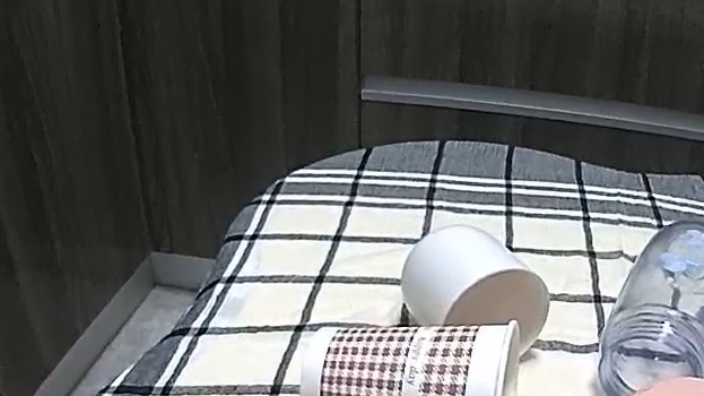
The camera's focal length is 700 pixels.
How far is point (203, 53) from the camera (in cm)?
96.9
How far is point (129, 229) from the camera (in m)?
1.095
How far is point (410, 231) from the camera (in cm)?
51.2
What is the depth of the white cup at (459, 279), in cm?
38.5
